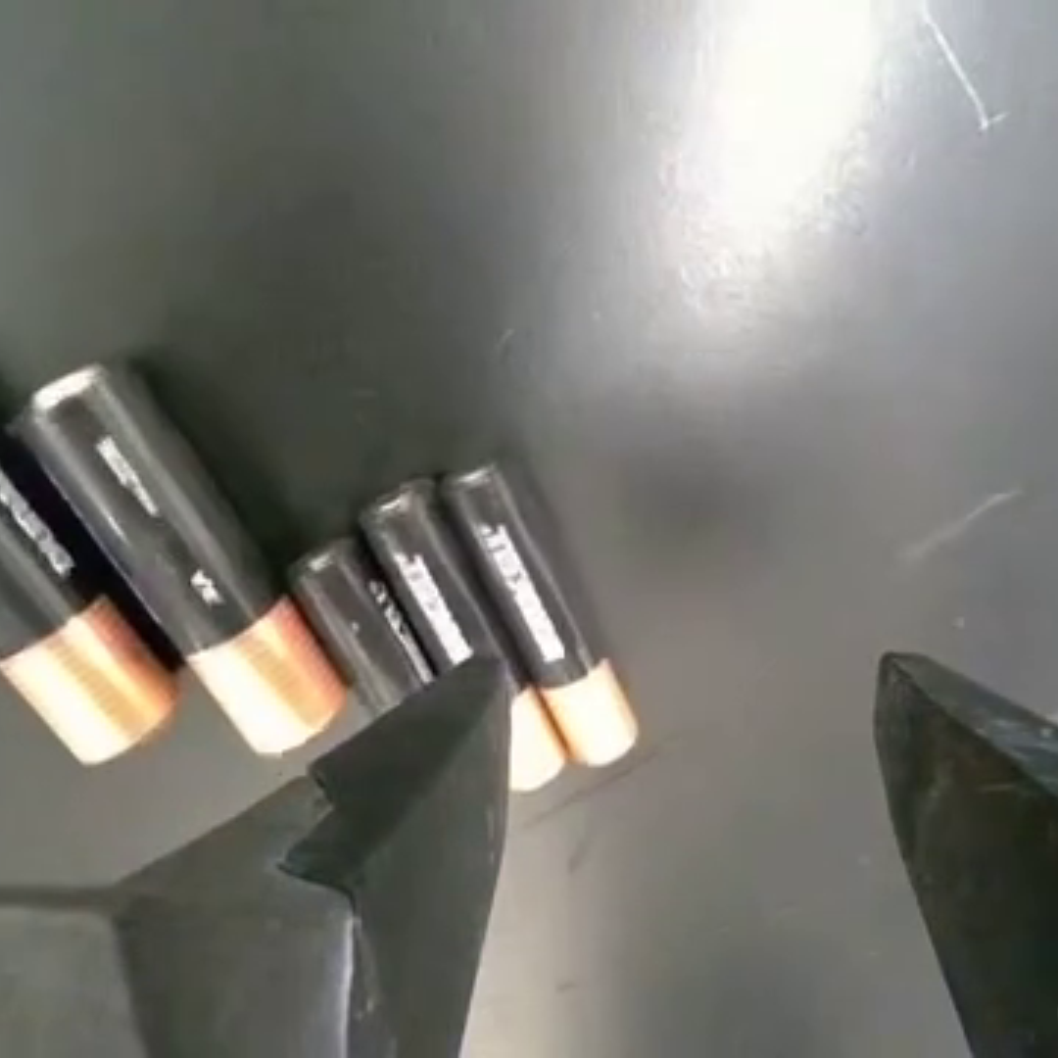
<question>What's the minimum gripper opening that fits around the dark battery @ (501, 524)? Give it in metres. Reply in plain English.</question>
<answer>The width of the dark battery @ (501, 524) is 0.010 metres.</answer>
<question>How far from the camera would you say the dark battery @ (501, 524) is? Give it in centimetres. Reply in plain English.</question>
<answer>The z-distance from the camera to the dark battery @ (501, 524) is 12.1 centimetres.</answer>
